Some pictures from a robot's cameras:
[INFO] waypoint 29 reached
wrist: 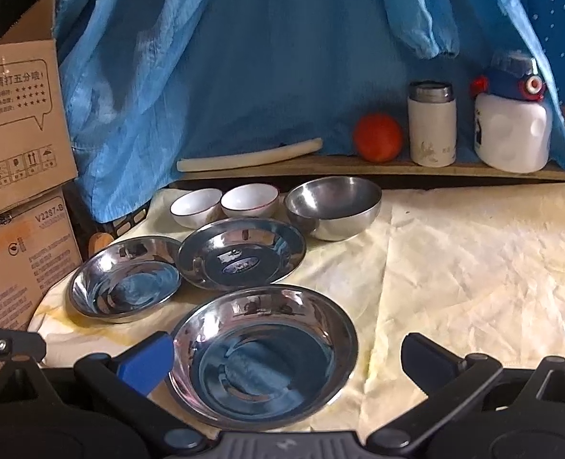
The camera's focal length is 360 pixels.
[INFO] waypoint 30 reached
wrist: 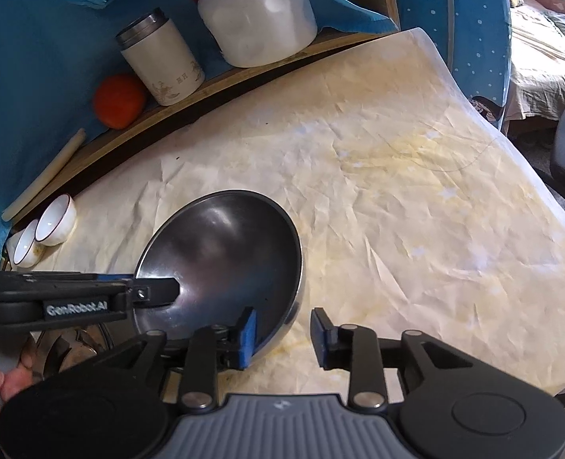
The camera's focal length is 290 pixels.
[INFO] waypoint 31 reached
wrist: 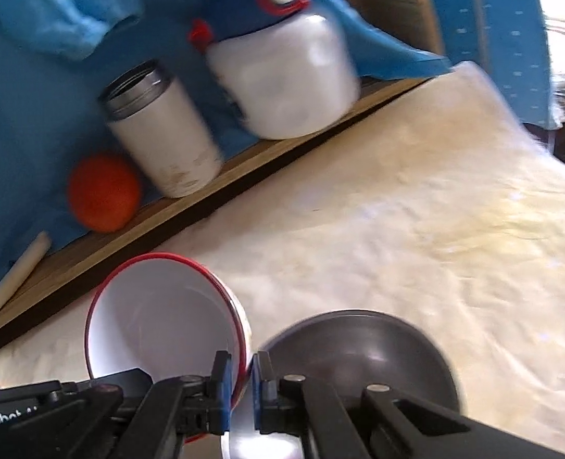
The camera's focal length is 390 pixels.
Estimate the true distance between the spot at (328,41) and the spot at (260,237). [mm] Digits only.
181
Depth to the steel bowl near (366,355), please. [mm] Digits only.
192
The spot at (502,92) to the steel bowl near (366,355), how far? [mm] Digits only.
455
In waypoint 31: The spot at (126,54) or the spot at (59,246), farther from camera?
spot at (59,246)
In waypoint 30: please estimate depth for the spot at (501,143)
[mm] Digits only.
205
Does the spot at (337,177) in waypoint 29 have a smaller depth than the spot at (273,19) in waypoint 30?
No
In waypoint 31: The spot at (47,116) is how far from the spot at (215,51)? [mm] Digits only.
157
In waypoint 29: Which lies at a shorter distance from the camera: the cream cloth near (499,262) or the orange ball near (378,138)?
cream cloth
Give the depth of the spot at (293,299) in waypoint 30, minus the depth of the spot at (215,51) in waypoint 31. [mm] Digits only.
-135
